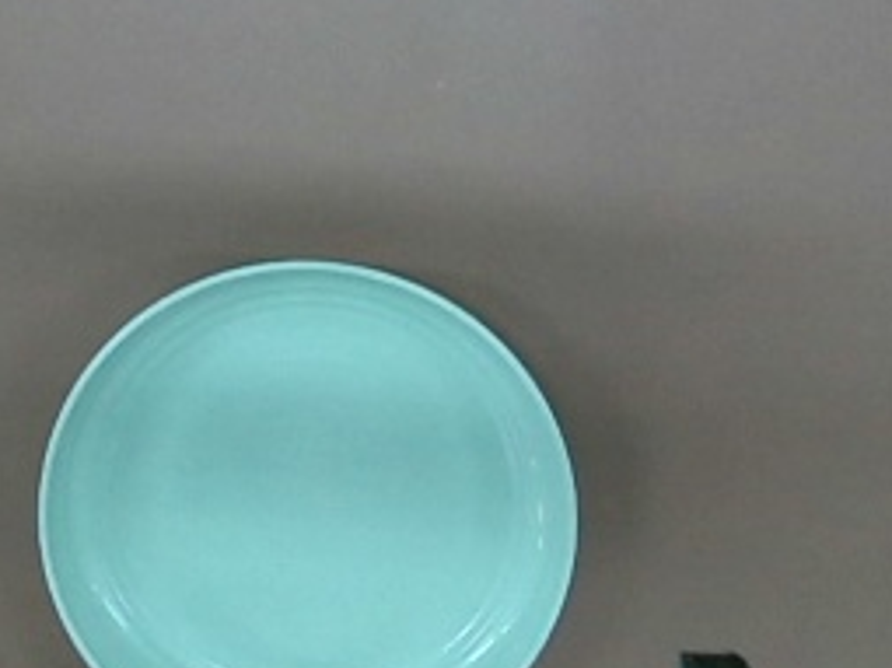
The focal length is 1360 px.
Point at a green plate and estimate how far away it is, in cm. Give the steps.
Location: (309, 505)
Edges: (40, 519), (575, 519)
Apparent span = 575 - 40 = 535 px
Actual span ≈ 19.7 cm
Depth = focal length × actual span / apparent span = 1360 × 19.7 / 535 = 50.1 cm
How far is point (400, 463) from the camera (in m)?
0.515
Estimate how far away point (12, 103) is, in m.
0.504
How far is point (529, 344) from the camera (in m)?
0.513
